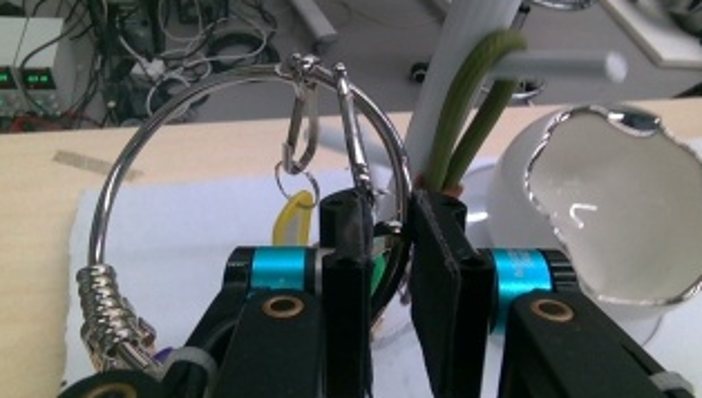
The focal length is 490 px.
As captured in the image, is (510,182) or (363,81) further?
(363,81)

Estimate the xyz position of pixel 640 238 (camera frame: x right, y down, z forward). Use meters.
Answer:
(0.194, 0.026, 0.326)

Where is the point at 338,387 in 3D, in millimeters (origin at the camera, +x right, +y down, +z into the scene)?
(-2, 33, 84)

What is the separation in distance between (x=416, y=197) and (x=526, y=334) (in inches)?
1.90

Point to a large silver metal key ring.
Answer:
[204, 150]

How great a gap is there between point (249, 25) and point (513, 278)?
64.85 inches

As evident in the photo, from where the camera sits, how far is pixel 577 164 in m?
0.335

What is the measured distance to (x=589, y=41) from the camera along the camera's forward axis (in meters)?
1.917

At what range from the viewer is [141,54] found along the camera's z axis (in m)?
1.387

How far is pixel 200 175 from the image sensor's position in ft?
1.244

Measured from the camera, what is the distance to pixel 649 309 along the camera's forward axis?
0.866ft

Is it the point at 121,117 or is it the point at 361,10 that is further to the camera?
the point at 361,10

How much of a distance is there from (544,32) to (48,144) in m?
1.914

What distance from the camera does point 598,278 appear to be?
0.339 meters

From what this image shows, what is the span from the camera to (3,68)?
1.098 meters

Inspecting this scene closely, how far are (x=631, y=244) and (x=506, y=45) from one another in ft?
0.804

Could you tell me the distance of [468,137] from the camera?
0.607 ft

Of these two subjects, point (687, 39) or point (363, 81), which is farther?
point (687, 39)
